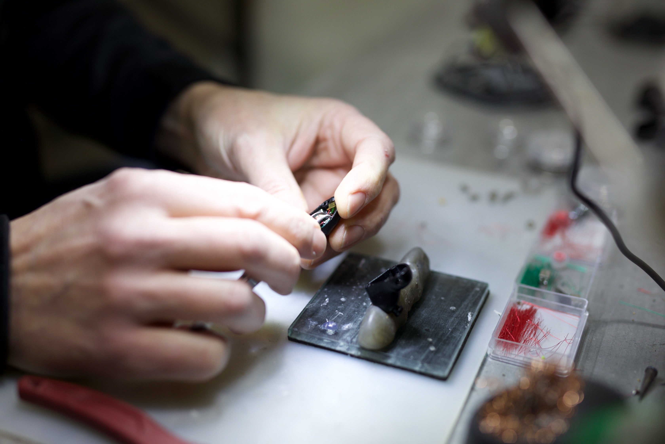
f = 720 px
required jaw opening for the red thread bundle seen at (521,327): 19 mm
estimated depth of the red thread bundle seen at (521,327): 317 mm
